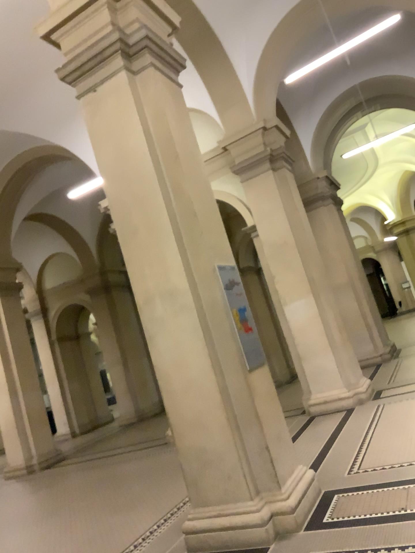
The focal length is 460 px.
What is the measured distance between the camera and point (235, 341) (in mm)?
3723

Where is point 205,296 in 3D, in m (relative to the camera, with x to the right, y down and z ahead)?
(-0.01, 0.20, 3.74)

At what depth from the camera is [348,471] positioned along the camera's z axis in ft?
13.6

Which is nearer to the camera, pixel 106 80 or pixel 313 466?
pixel 106 80

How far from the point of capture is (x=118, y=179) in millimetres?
4008

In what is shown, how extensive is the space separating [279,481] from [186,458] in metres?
0.74

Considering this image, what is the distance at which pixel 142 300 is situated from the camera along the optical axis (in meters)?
3.88

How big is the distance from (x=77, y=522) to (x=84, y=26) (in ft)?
15.6

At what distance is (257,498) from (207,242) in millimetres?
2029

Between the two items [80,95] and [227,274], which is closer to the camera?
[227,274]

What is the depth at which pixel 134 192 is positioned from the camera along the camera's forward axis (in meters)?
3.92

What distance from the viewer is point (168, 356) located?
12.3 feet

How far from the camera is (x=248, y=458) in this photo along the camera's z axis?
3.53m

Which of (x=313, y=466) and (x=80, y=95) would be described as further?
(x=313, y=466)

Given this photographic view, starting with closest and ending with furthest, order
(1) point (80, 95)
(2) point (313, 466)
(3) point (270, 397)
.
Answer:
(3) point (270, 397) → (1) point (80, 95) → (2) point (313, 466)

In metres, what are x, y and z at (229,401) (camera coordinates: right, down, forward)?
(0.18, 1.02, 3.61)

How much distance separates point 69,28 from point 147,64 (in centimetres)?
88

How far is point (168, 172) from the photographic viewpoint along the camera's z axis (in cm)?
391

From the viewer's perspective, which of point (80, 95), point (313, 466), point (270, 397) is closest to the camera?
point (270, 397)

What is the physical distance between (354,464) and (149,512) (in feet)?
6.72

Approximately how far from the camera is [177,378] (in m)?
3.73

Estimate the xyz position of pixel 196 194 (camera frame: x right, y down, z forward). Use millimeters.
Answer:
(-83, -650, 3967)

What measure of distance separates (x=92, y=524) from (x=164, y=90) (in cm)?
418
